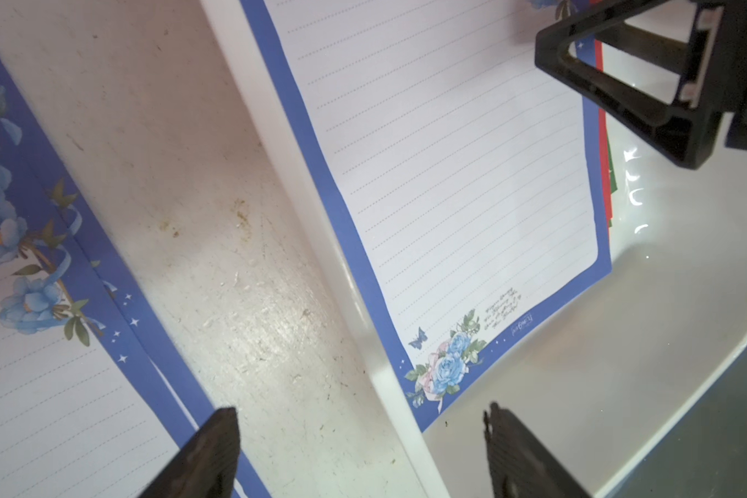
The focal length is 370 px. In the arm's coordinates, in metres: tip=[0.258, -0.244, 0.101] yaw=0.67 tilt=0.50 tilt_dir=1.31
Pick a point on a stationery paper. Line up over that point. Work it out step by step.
Stationery paper: at (18, 398)
Going straight down, the gripper lands at: (286, 304)
Gap right in the picture: about -0.102 m
Gap up in the picture: about -0.020 m
Picture right, in the arm's axes = (cos(yaw), sin(yaw)) = (cos(0.67), sin(0.67)) = (0.784, 0.621)
Picture up, in the arm's axes = (-sin(yaw), cos(yaw)) = (-0.621, 0.784)
Move = gap right * picture right + gap up * picture up = -0.102 * (0.784, 0.621) + (-0.020) * (-0.621, 0.784) = (-0.068, -0.079) m
Target = tip + move = (0.258, -0.244) + (-0.068, -0.079) = (0.190, -0.323) m
Length of the move = sqrt((-0.068)^2 + (-0.079)^2) = 0.104 m
Lined up to begin with (within 0.02 m)? 0.104 >= 0.02, so no
